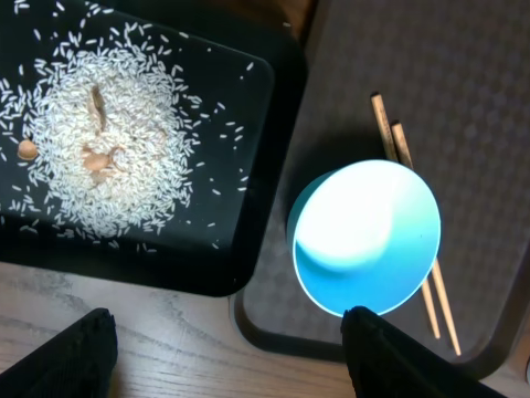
Would the bowl make it through a 7 cm-wide passage?
nope
How far into the scene is the bowl, counting from the camera, in centimetres? No need to be exact.
30
Let me know the depth of the brown serving tray @ (468, 64). Answer in centimetres. No need to be exact.
31
